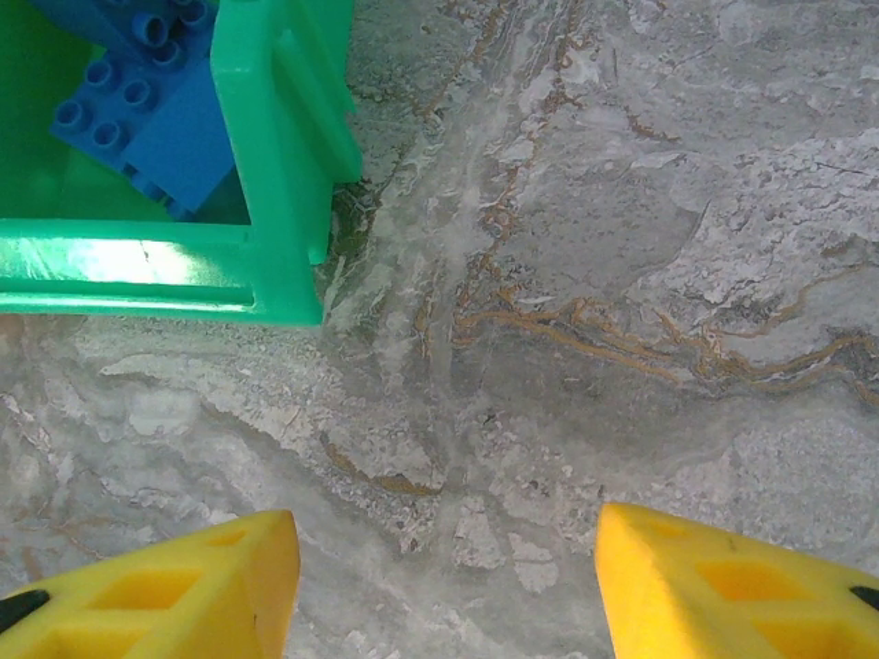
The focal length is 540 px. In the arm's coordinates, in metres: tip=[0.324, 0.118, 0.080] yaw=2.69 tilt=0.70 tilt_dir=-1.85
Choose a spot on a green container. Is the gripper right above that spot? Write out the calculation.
Green container: at (87, 246)
Spot straight below the gripper: (478, 504)
Offset right in the picture ~ -0.095 m
Offset up in the picture ~ 0.067 m
Picture right, in the arm's axes = (cos(yaw), sin(yaw)) = (cos(2.69), sin(2.69)) = (-0.900, 0.436)
Picture up, in the arm's axes = (-sin(yaw), cos(yaw)) = (-0.436, -0.900)
Move = offset right * picture right + offset up * picture up = -0.095 * (-0.900, 0.436) + 0.067 * (-0.436, -0.900) = (0.056, -0.102) m
New position = tip + move = (0.324, 0.118) + (0.056, -0.102) = (0.380, 0.016) m
Distance to move = sqrt(0.056**2 + (-0.102)**2) = 0.116 m
Lined up (within 0.02 m)? 0.116 >= 0.02, so no
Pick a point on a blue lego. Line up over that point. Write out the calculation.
Blue lego: at (147, 120)
Spot straight below the gripper: (478, 504)
Offset right in the picture ~ -0.099 m
Offset up in the picture ~ 0.119 m
Picture right, in the arm's axes = (cos(yaw), sin(yaw)) = (cos(2.69), sin(2.69)) = (-0.900, 0.436)
Picture up, in the arm's axes = (-sin(yaw), cos(yaw)) = (-0.436, -0.900)
Move = offset right * picture right + offset up * picture up = -0.099 * (-0.900, 0.436) + 0.119 * (-0.436, -0.900) = (0.037, -0.150) m
New position = tip + move = (0.324, 0.118) + (0.037, -0.150) = (0.361, -0.032) m
Distance to move = sqrt(0.037**2 + (-0.150)**2) = 0.154 m
Lined up to begin with (within 0.02 m)? 0.154 >= 0.02, so no
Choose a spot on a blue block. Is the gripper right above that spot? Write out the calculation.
Blue block: at (135, 28)
Spot straight below the gripper: (478, 504)
Offset right in the picture ~ -0.093 m
Offset up in the picture ~ 0.137 m
Picture right, in the arm's axes = (cos(yaw), sin(yaw)) = (cos(2.69), sin(2.69)) = (-0.900, 0.436)
Picture up, in the arm's axes = (-sin(yaw), cos(yaw)) = (-0.436, -0.900)
Move = offset right * picture right + offset up * picture up = -0.093 * (-0.900, 0.436) + 0.137 * (-0.436, -0.900) = (0.024, -0.164) m
New position = tip + move = (0.324, 0.118) + (0.024, -0.164) = (0.348, -0.046) m
Distance to move = sqrt(0.024**2 + (-0.164)**2) = 0.166 m
Lined up (within 0.02 m)? 0.166 >= 0.02, so no
